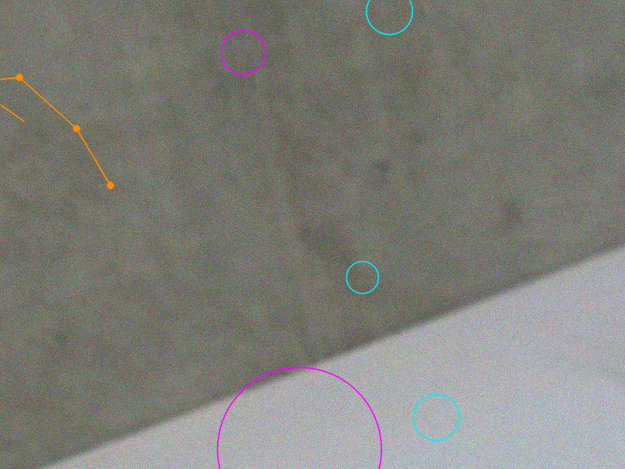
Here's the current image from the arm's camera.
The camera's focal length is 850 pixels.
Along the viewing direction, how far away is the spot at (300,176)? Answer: I'd say 72.3cm.
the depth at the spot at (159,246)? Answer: Estimated at 69.2cm.
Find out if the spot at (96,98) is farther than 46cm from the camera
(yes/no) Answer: Yes.
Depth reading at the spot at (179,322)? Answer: Depth: 71.1cm.
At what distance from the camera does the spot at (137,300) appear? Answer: 69.5cm from the camera.
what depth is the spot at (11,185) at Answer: 64.2cm or so.
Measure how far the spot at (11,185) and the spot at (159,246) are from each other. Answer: Best guess: 12.6cm.
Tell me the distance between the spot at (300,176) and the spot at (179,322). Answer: Approximately 15.9cm.
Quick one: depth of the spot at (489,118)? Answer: It's 77.5cm away.
